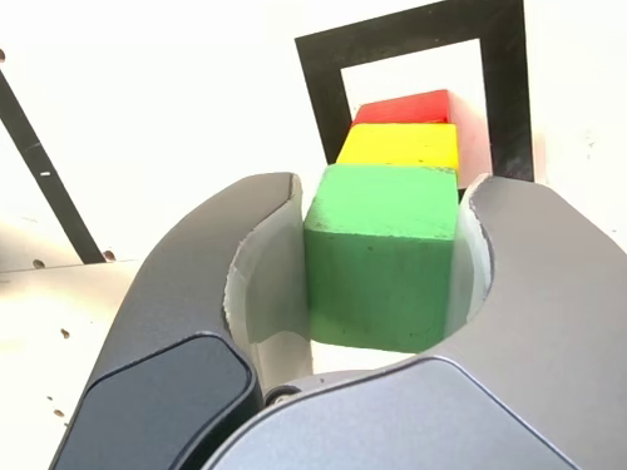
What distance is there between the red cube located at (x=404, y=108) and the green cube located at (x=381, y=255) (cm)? 12.4
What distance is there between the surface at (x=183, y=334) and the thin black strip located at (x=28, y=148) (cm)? 27.6
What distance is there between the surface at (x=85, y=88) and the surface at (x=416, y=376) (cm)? 26.2
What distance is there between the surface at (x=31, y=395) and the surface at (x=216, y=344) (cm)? 46.6
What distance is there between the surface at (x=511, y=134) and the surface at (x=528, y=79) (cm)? 2.5
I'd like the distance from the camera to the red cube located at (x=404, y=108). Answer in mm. 216
